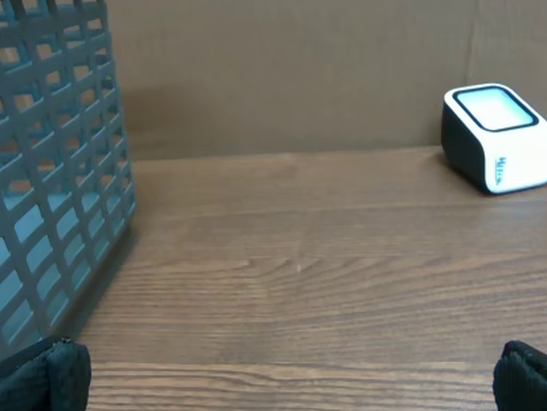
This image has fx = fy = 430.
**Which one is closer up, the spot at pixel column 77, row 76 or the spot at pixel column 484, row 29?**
spot at pixel column 77, row 76

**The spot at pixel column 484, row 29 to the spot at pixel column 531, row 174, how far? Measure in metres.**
0.195

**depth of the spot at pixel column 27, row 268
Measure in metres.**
0.266

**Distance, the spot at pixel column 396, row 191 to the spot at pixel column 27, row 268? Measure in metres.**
0.377

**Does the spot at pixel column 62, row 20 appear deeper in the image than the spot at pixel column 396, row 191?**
No

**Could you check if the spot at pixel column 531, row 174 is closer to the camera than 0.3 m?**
No

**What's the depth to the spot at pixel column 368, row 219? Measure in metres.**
0.451

